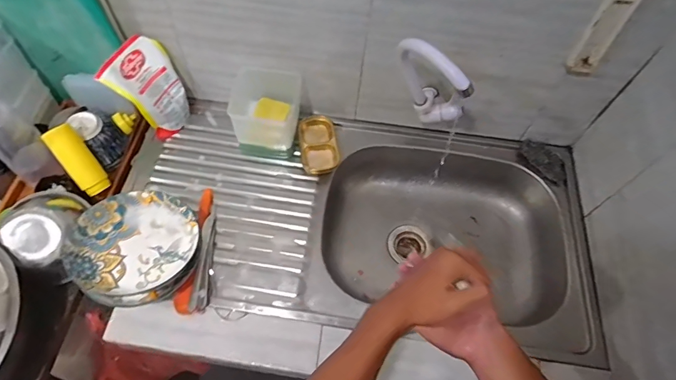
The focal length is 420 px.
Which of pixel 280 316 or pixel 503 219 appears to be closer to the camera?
pixel 280 316

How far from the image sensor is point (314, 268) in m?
0.846

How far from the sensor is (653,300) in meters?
0.679

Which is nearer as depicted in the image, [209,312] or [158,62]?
[209,312]

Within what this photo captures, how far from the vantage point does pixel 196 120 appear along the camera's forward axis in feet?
3.255

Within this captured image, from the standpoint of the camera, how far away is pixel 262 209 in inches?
35.53

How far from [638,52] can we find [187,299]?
3.067ft

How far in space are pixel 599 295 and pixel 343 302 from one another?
0.495 metres

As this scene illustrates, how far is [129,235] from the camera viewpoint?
780 mm

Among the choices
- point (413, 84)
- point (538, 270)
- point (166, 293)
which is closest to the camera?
point (166, 293)

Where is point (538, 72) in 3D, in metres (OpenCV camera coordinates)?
(0.399, -0.234, 0.860)

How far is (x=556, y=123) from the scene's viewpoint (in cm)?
97.9

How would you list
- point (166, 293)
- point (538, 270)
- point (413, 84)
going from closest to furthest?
point (166, 293) → point (413, 84) → point (538, 270)

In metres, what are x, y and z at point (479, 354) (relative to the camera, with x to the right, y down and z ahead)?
(0.178, 0.207, 0.539)

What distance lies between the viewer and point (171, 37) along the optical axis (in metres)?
0.871

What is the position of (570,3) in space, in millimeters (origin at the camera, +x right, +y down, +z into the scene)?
(384, -309, 718)

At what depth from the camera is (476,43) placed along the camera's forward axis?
2.713ft

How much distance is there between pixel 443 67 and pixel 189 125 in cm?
61.8

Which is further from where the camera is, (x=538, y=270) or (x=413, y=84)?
(x=538, y=270)

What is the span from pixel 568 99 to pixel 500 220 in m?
0.312

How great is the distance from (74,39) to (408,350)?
2.991 ft

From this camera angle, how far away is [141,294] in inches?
28.67

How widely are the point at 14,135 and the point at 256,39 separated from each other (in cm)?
50.9
